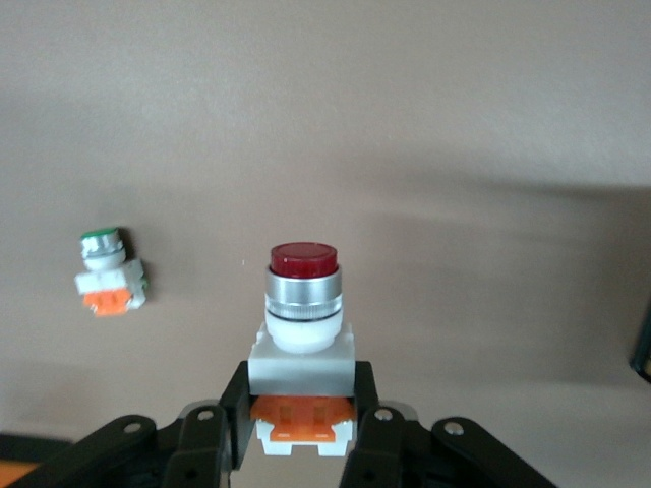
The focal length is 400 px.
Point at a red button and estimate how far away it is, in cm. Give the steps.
Pixel: (295, 259)
Opposite edges: (271, 260), (336, 260)
Size in the image = 336 − 271 = 65 px
Actual size ≈ 2.2 cm
Distance = focal length × actual size / size in the image = 400 × 2.2 / 65 = 13.5 cm
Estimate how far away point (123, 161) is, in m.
0.29
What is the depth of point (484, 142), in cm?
28.7
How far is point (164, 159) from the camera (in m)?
0.29
